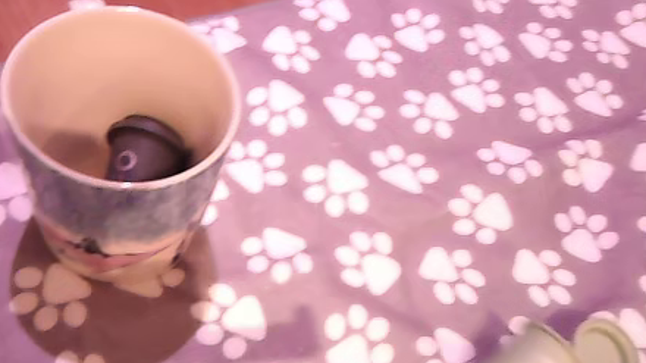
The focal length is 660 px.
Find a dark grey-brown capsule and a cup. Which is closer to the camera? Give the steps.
Dark grey-brown capsule: at (147, 147), depth ≈ 27.4 cm
Cup: at (107, 222), depth ≈ 23.4 cm
Comparison: 23.4 < 27.4
Answer: cup
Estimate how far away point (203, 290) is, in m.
0.286
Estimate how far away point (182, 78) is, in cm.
26.3
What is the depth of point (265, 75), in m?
0.352
